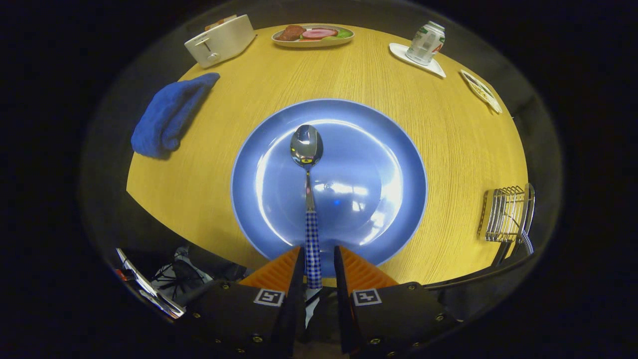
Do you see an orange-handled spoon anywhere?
no
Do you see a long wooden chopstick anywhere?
no
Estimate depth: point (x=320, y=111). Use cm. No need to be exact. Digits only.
17
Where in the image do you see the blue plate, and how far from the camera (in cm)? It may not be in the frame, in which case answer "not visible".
(x=398, y=149), 17 cm
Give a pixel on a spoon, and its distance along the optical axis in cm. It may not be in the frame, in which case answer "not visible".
(x=307, y=149), 16 cm
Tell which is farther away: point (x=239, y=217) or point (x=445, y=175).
point (x=445, y=175)
